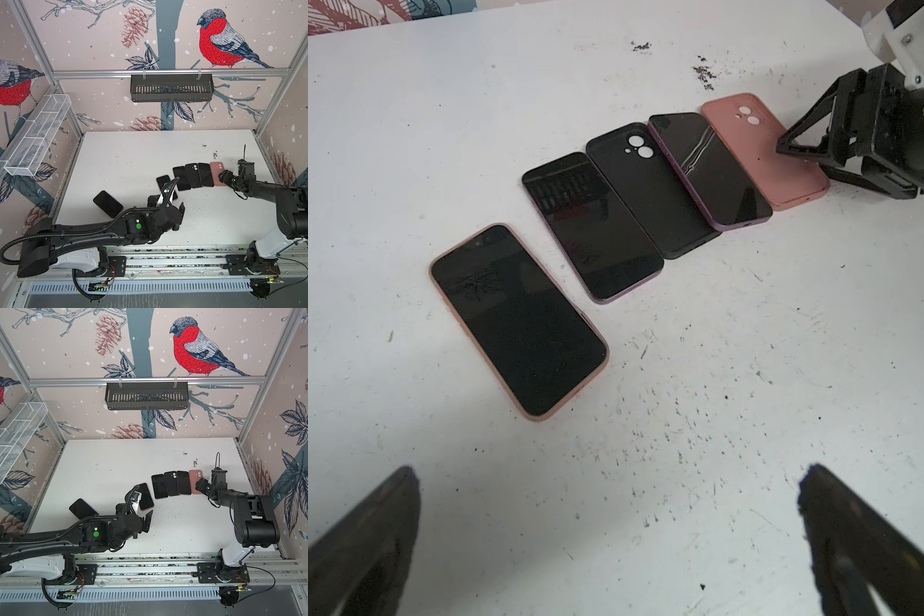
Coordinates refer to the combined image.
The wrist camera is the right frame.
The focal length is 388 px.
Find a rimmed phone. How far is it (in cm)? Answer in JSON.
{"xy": [518, 321], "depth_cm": 29.0}
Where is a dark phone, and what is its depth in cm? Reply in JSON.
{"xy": [712, 177], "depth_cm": 38.6}
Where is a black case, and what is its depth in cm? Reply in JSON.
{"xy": [648, 190], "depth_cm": 37.4}
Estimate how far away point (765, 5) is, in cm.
58.6
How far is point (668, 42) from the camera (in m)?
0.52
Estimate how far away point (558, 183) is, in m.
0.36
